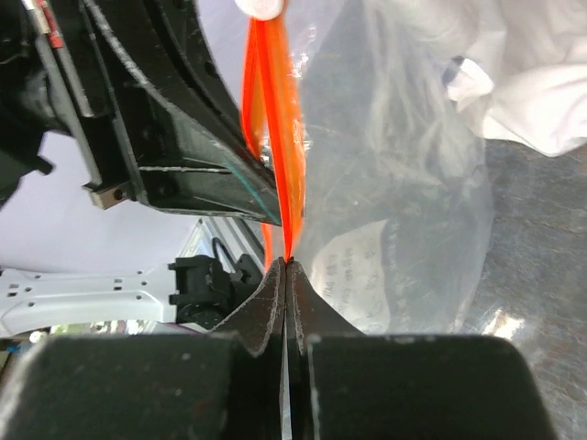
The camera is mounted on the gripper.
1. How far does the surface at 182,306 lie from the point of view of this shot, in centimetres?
43.8
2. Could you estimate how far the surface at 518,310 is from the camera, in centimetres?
30.1
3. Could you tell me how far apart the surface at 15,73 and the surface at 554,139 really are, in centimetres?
39.9
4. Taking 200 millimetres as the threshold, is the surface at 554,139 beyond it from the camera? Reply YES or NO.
YES
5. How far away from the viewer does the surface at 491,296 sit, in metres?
0.320
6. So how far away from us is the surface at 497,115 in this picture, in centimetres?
34.9
